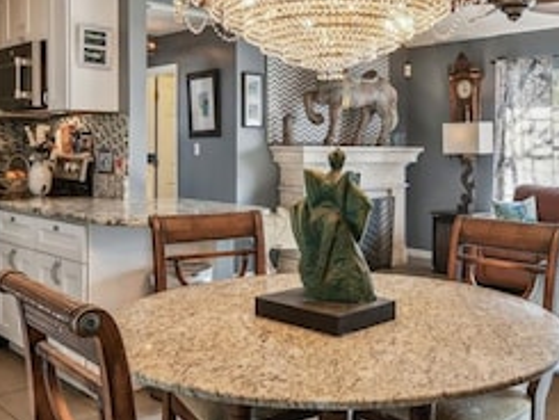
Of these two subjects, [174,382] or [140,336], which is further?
[140,336]

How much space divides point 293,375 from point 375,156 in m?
5.28

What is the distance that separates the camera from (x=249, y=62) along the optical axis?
5759 mm

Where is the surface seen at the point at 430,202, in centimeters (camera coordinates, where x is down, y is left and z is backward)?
(-10, -164, -716)

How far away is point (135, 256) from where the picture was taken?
3586 millimetres

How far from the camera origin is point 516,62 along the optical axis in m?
6.29

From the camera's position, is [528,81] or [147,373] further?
[528,81]

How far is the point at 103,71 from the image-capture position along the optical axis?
4.16 m

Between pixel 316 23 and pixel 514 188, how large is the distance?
4916mm

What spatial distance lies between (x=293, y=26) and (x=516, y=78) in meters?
4.92

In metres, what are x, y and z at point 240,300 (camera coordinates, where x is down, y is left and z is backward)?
(0.25, 0.10, -1.99)

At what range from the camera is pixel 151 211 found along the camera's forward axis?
11.4 feet

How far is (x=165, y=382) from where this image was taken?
4.36 ft

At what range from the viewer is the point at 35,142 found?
493 centimetres

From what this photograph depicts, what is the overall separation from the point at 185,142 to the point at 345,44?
176 inches

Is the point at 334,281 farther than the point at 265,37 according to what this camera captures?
No

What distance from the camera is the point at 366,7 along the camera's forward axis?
73.4 inches

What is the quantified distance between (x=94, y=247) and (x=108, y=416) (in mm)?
2443

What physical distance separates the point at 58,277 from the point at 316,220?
2.32 meters

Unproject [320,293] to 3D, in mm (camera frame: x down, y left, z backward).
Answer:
(207, -111, -1743)

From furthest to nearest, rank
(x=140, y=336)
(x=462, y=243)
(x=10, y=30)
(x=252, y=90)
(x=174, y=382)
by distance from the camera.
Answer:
(x=252, y=90), (x=10, y=30), (x=462, y=243), (x=140, y=336), (x=174, y=382)

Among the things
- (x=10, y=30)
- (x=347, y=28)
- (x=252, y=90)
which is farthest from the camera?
(x=252, y=90)

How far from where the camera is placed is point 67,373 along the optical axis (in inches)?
48.7
